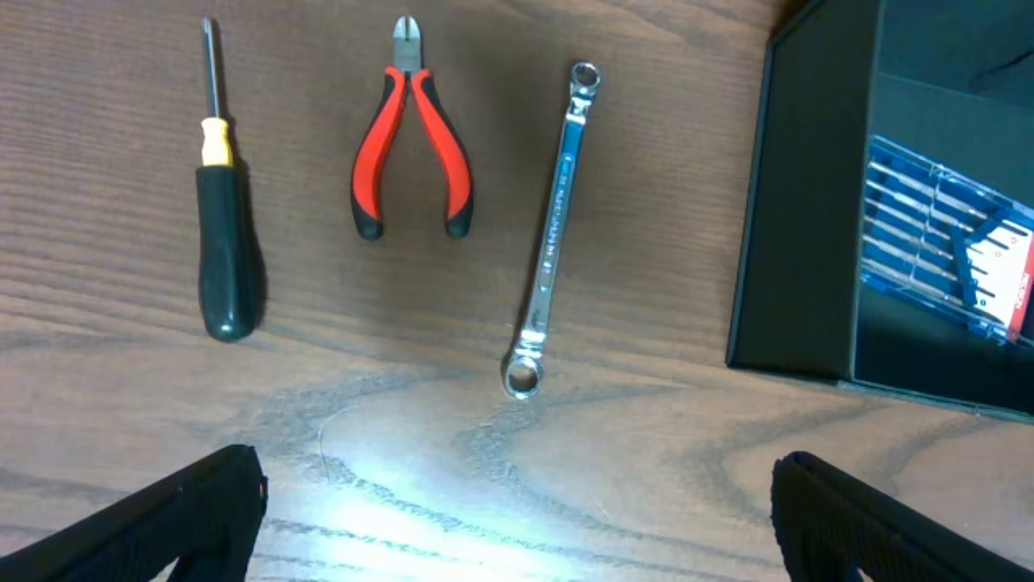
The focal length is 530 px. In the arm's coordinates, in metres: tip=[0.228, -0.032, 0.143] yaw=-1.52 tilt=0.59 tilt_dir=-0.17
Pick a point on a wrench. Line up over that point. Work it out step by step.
Wrench: at (551, 225)
Where the gripper would land: (470, 400)
Gap right in the image: about 0.036 m
Gap up in the image: about 0.083 m
Image right, in the arm's axes = (cos(yaw), sin(yaw)) = (cos(-1.52), sin(-1.52)) = (0.051, -0.999)
Image up, in the arm's axes = (-sin(yaw), cos(yaw)) = (0.999, 0.051)
Move = gap right * image right + gap up * image up = 0.036 * (0.051, -0.999) + 0.083 * (0.999, 0.051) = (0.085, -0.032) m
New position = tip + move = (0.228, -0.032) + (0.085, -0.032) = (0.313, -0.064) m
Distance to move = sqrt(0.085^2 + (-0.032)^2) = 0.091 m
Lined up before the move (within 0.02 m)? 0.091 >= 0.02, so no
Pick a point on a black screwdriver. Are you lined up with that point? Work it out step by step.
Black screwdriver: at (223, 210)
Where the gripper would land: (470, 400)
Gap right in the image: about -0.108 m
Gap up in the image: about 0.081 m
Image right, in the arm's axes = (cos(yaw), sin(yaw)) = (cos(-1.52), sin(-1.52)) = (0.051, -0.999)
Image up, in the arm's axes = (-sin(yaw), cos(yaw)) = (0.999, 0.051)
Move = gap right * image right + gap up * image up = -0.108 * (0.051, -0.999) + 0.081 * (0.999, 0.051) = (0.075, 0.112) m
New position = tip + move = (0.228, -0.032) + (0.075, 0.112) = (0.303, 0.080) m
Distance to move = sqrt(0.075^2 + 0.112^2) = 0.135 m
Lined up (within 0.02 m)? 0.135 >= 0.02, so no
